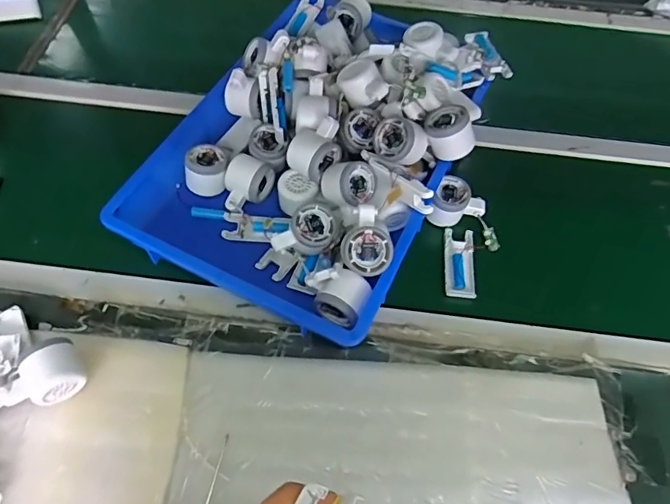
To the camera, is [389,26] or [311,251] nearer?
[311,251]

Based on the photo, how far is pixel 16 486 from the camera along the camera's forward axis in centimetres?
51.6

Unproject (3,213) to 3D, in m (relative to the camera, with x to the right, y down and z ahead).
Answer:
(-0.477, -0.056, 0.705)

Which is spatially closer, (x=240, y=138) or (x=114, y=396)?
(x=114, y=396)

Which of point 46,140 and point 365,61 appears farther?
point 46,140

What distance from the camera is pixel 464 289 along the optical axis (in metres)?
0.65

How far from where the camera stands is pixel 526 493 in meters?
0.53

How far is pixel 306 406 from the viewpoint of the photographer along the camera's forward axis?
0.56 m

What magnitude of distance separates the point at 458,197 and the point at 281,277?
0.27 m

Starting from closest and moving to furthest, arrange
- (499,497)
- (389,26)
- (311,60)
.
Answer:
(499,497), (311,60), (389,26)

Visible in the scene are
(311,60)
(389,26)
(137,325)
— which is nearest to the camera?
(137,325)

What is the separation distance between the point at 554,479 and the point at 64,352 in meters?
0.56

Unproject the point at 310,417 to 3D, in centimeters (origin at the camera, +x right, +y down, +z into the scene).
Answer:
(-2.8, 18.9, 55.8)

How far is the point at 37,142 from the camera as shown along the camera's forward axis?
83.8 centimetres

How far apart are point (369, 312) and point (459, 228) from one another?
8.68 inches

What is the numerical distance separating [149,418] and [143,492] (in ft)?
0.25

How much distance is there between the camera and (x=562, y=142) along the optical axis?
799 mm

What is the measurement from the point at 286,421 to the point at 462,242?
0.34 m

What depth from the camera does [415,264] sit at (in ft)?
2.55

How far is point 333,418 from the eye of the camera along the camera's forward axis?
0.56 metres

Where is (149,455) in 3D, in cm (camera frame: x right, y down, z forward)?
(-20.3, 22.3, 53.7)

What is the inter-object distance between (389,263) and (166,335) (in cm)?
29.3

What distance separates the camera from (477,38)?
0.79m
